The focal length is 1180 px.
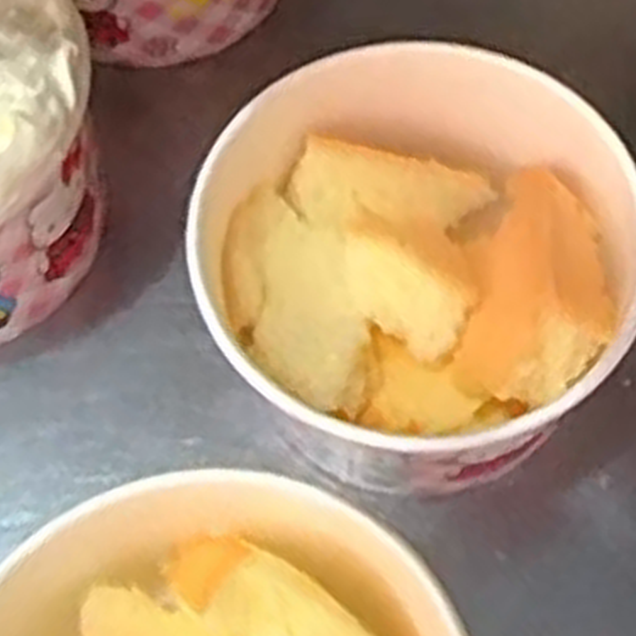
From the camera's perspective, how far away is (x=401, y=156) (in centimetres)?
23.9

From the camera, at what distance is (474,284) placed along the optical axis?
0.216m

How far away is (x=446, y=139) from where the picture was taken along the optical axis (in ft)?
0.787

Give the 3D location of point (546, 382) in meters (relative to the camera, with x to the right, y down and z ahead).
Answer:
(0.041, 0.012, 0.211)

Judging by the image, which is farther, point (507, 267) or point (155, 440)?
point (155, 440)

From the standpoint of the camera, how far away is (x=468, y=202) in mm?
242

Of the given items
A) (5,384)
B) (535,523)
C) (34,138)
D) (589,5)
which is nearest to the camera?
(34,138)

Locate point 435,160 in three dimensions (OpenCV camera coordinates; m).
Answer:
(0.024, -0.033, 0.240)

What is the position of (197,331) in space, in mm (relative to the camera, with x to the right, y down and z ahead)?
(-26, 3, 260)

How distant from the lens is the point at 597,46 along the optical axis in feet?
0.969

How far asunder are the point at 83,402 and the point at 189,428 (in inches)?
0.92

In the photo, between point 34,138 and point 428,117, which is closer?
point 34,138

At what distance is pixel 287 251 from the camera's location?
235 mm

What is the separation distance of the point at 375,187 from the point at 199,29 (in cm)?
7.2

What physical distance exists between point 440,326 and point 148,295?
76mm

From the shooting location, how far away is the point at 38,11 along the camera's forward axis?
228mm

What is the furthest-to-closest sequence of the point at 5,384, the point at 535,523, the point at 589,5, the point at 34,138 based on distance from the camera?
the point at 589,5 → the point at 5,384 → the point at 535,523 → the point at 34,138

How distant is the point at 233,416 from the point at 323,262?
1.67 inches

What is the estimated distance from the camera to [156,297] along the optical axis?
26.3 centimetres

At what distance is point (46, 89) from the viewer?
21.7 cm

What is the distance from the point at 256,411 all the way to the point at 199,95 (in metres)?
0.104

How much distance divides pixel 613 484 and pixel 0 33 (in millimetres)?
148
